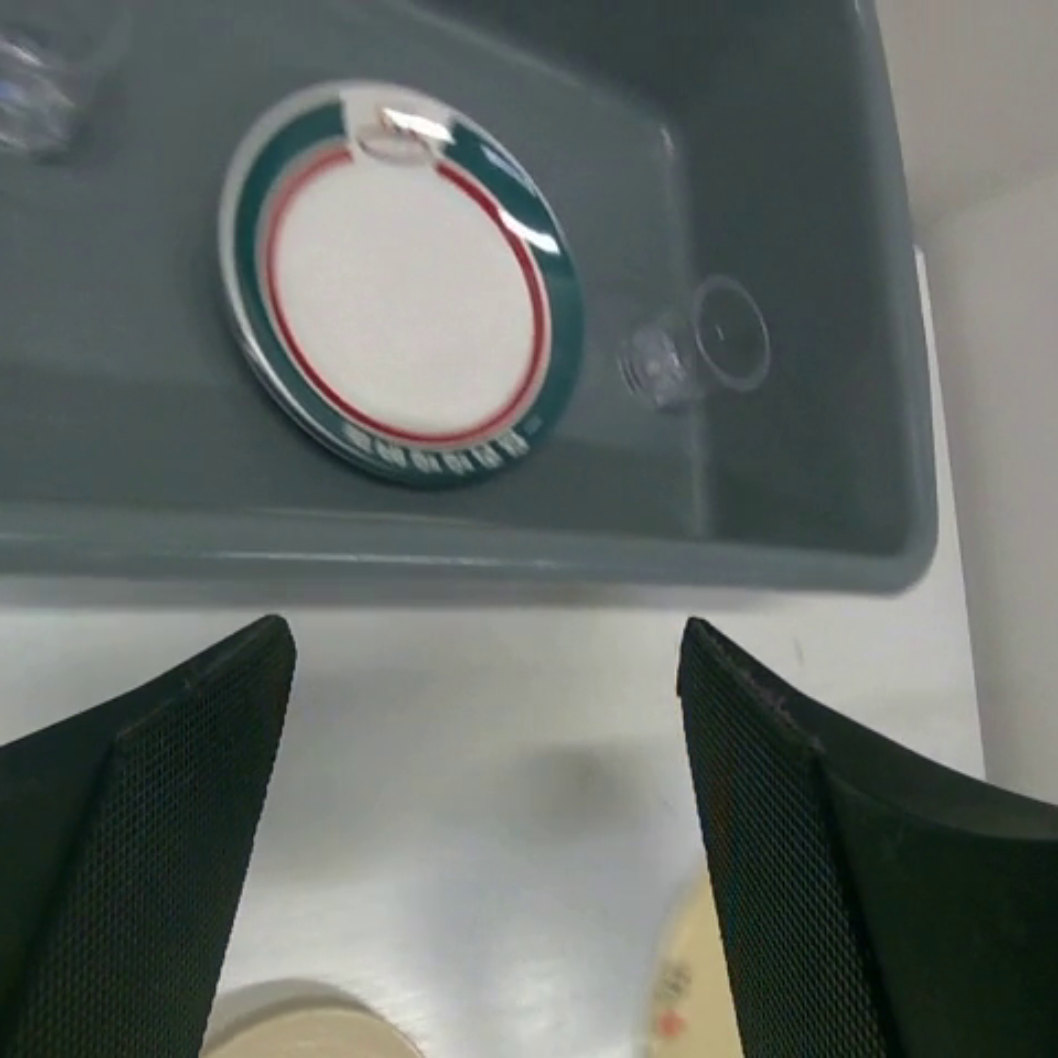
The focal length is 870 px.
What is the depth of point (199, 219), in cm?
39.7
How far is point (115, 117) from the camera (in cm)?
38.2
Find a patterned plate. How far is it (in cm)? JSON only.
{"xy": [406, 298], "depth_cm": 44.0}
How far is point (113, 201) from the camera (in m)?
0.376
